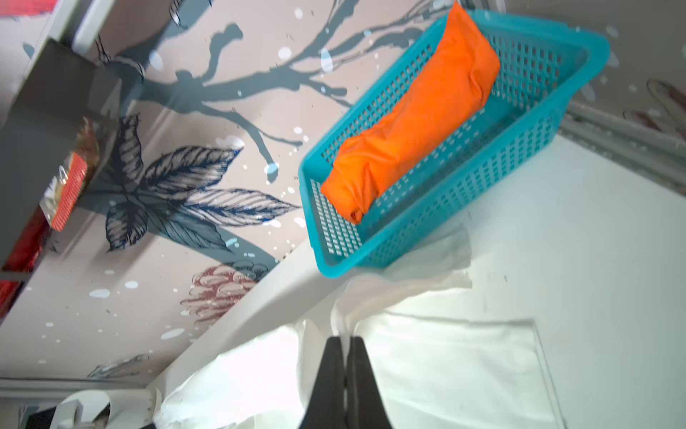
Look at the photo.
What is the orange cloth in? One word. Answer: Basket
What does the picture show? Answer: A gripper points at white fabric on a pale surface, near a teal basket holding orange cloth, with a wall patterned with branches and leaves behind.
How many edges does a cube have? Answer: A cube has 12 edges.
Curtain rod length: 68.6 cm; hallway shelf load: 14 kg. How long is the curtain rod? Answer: The curtain rod is 68.6 cm long.
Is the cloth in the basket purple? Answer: No, the cloth in the basket is orange.
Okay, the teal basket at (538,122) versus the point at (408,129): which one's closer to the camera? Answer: The teal basket
